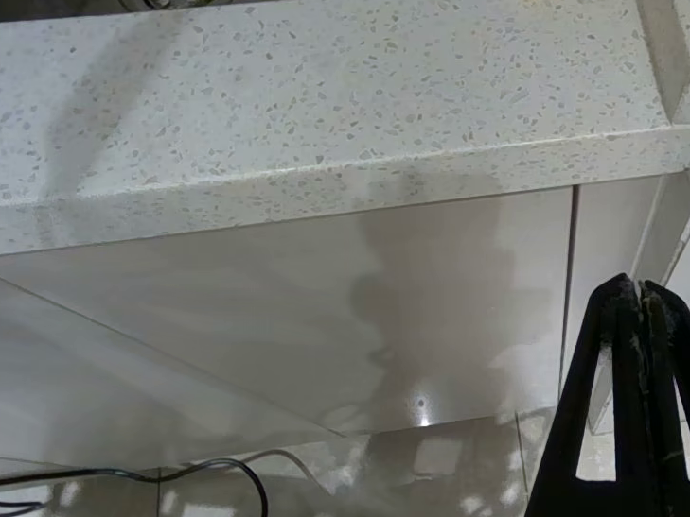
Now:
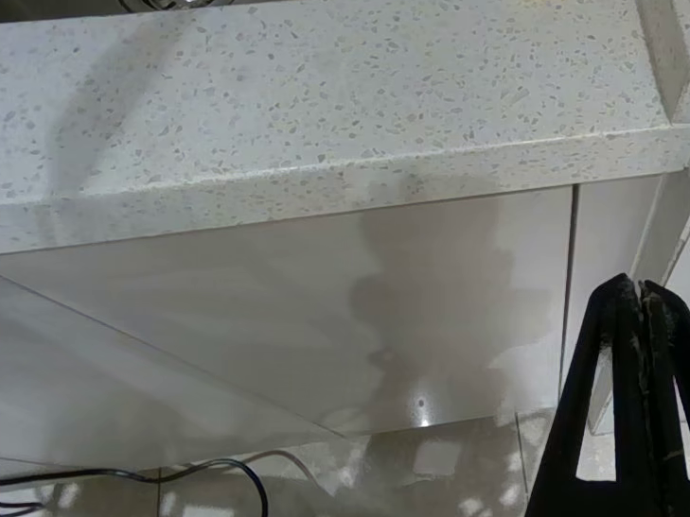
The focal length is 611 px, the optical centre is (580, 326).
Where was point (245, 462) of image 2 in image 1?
[245, 462]
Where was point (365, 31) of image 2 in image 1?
[364, 31]
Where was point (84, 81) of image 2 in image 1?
[81, 82]
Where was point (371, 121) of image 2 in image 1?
[370, 122]
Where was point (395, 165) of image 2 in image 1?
[393, 167]
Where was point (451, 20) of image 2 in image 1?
[450, 20]
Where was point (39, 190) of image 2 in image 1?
[35, 191]
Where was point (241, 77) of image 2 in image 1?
[239, 78]
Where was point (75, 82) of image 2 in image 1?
[71, 83]
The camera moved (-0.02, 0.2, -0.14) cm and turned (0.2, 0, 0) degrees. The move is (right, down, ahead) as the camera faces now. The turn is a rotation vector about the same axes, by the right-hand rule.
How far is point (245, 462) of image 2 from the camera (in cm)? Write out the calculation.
Same point in image 1: (245, 462)
Lens distortion: small
With the camera's turn undone = (245, 462) rotated by (-0.2, 0, 0) degrees = (245, 464)
Parallax in y = 464 - 462 = 2 px, too small to triangulate
Depth: about 91.3 cm
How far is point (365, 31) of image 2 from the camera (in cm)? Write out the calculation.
Same point in image 1: (364, 31)
Lens distortion: small
With the camera's turn undone = (364, 31) rotated by (-0.2, 0, 0) degrees = (364, 34)
Parallax in y = 34 - 31 = 3 px, too small to triangulate
Depth: about 29.1 cm
